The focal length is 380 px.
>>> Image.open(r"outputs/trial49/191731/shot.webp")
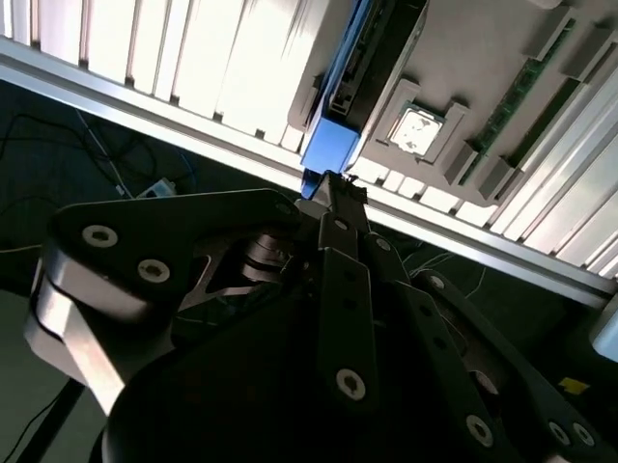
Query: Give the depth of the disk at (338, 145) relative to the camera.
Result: 18.0 cm
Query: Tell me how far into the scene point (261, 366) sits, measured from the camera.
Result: 7.0 cm
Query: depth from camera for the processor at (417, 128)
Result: 31.2 cm
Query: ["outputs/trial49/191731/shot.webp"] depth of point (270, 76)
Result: 31.6 cm
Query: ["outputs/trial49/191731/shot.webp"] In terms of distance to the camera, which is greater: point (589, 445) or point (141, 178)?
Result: point (141, 178)
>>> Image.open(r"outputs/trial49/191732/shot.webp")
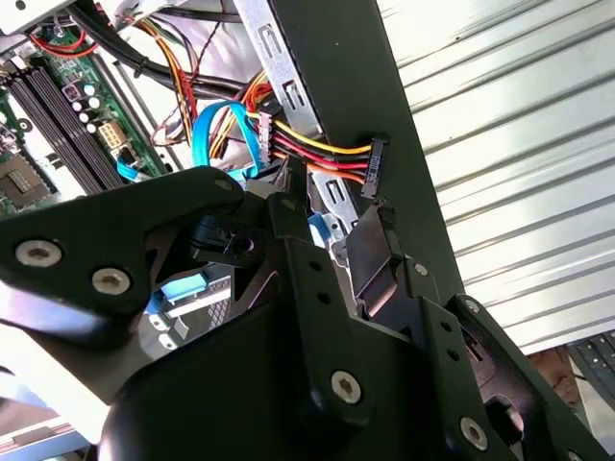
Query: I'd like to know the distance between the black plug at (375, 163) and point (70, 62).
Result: 27.3 cm
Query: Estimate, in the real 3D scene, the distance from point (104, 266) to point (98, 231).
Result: 0.9 cm
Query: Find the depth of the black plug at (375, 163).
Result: 15.3 cm
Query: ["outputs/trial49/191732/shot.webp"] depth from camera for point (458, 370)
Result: 8.3 cm
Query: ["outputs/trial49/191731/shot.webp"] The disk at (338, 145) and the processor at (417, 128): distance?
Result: 15.8 cm
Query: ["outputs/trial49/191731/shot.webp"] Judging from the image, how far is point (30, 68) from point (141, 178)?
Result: 100.2 cm
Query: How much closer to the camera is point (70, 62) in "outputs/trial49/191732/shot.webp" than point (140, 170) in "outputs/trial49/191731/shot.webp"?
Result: 96.5 cm
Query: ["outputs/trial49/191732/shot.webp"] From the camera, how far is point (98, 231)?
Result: 7.3 cm
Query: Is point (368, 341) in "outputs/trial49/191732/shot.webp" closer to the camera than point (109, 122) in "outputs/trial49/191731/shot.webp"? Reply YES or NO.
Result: YES
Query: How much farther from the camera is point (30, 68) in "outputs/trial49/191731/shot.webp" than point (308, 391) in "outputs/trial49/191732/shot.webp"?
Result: 26.3 cm
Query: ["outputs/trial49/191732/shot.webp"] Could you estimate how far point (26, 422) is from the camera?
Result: 26.9 cm
